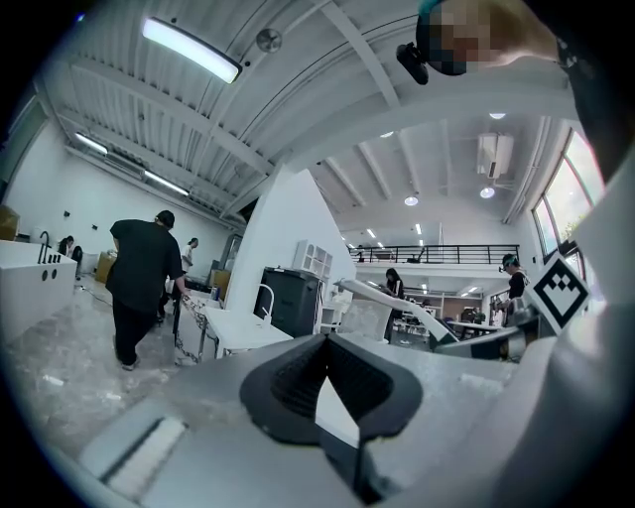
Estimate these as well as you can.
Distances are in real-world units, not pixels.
line length the spot at (x=324, y=232) to the spot at (x=224, y=266): 2.52 m
distance from camera to the spot at (x=324, y=232): 3.84 m
distance camera to the spot at (x=319, y=310): 1.67 m
camera-nearest of the spot at (x=224, y=266) and the spot at (x=368, y=323): the spot at (x=368, y=323)
distance from the spot at (x=368, y=323) to the spot at (x=251, y=174): 2.91 m
